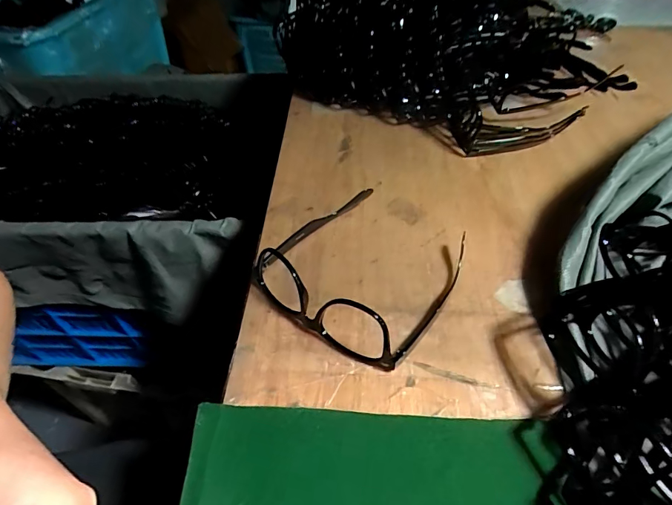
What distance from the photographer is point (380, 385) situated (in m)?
0.307

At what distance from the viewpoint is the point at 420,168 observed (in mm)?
483

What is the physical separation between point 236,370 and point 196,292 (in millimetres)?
309

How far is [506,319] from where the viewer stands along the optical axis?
346 mm

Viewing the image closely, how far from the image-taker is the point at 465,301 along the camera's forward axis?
0.359m

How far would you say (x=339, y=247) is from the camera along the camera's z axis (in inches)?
15.80

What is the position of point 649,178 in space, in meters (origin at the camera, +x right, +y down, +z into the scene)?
(0.271, -0.064, 0.363)

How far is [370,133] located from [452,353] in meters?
0.309

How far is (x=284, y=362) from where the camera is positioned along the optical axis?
319 millimetres

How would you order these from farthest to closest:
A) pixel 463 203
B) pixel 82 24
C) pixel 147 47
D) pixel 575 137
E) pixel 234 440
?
pixel 147 47
pixel 82 24
pixel 575 137
pixel 463 203
pixel 234 440

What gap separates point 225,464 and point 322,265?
178 millimetres

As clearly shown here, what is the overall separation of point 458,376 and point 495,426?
4.1 cm

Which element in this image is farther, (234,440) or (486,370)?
(486,370)

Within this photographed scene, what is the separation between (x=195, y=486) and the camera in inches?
10.07

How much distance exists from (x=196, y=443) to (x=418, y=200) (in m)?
0.306

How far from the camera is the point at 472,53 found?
54.1 cm

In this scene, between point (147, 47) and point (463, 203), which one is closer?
point (463, 203)

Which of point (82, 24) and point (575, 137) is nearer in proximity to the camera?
point (575, 137)

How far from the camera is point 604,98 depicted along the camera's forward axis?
0.602 meters

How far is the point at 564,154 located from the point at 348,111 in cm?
27.4

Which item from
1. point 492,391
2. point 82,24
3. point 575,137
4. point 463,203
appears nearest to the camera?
point 492,391

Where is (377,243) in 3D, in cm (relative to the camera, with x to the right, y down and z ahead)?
(4.1, -0.8, 40.8)

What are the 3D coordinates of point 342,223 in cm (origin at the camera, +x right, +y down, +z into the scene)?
(0.6, -2.9, 42.8)
